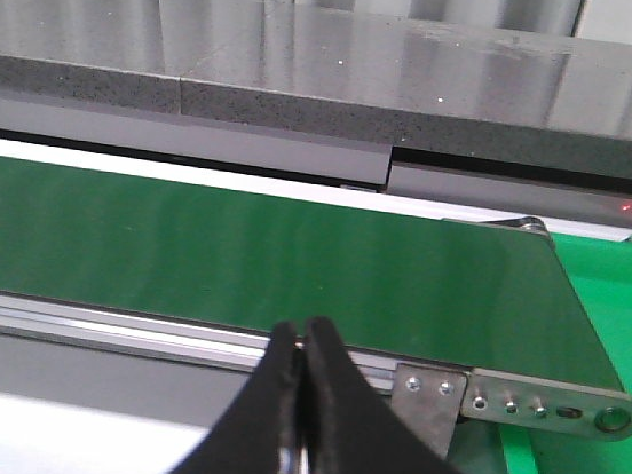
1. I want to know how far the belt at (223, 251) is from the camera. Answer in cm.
approx. 34.3 centimeters
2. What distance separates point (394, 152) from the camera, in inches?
approx. 23.1 inches
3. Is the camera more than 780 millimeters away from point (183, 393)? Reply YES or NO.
NO
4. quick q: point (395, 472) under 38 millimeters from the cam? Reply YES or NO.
NO
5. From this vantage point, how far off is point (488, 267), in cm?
approx. 36.1 centimeters
